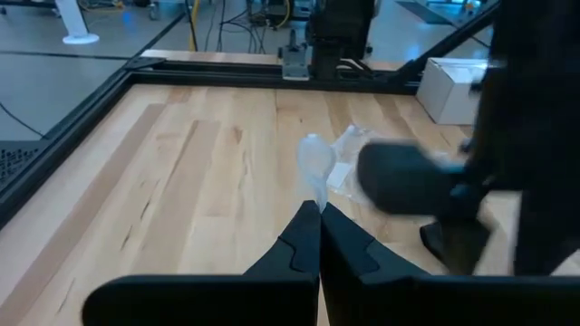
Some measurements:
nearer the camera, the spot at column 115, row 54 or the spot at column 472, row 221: spot at column 472, row 221
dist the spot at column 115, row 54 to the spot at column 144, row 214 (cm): 286.4
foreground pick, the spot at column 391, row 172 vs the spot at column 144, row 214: spot at column 391, row 172
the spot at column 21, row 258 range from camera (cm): 27.1
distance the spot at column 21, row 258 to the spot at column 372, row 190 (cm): 32.4
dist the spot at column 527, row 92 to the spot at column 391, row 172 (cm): 7.5
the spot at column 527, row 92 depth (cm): 14.2
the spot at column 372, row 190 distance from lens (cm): 16.6
